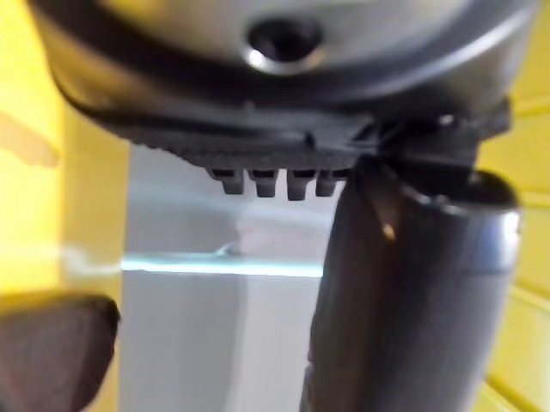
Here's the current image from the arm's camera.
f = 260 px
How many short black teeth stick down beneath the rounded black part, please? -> There are four short black teeth.
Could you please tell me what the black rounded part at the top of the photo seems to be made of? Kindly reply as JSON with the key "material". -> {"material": "plastic"}
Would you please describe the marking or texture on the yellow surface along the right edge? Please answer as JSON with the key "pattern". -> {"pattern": "roughly parallel lines running across it"}
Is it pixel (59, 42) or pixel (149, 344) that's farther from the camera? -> pixel (149, 344)
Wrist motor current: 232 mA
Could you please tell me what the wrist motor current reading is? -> 232 mA
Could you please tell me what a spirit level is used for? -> A spirit level is used to check whether a surface is perfectly horizontal or vertical.
